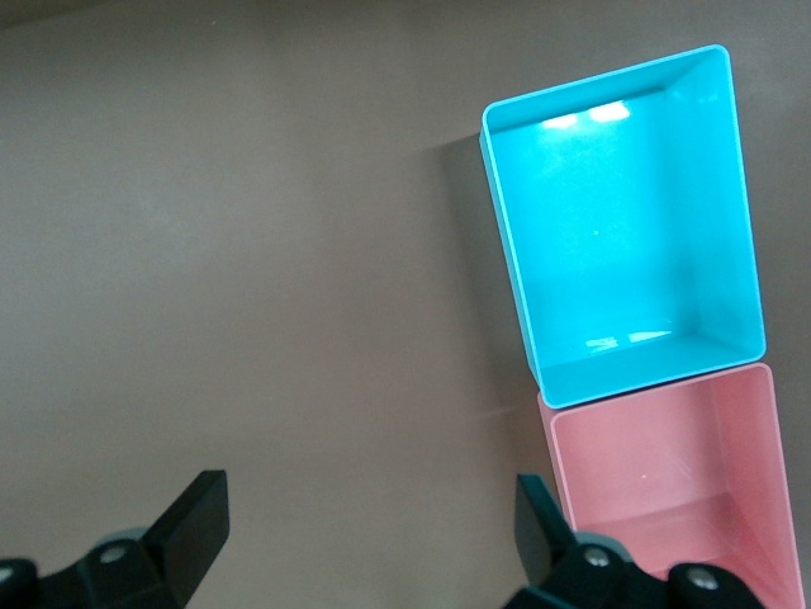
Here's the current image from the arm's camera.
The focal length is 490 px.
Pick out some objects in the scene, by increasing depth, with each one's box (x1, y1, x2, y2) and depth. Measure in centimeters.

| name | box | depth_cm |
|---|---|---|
| blue plastic bin | [480, 46, 765, 407] | 58.2 |
| pink plastic bin | [539, 364, 806, 609] | 64.1 |

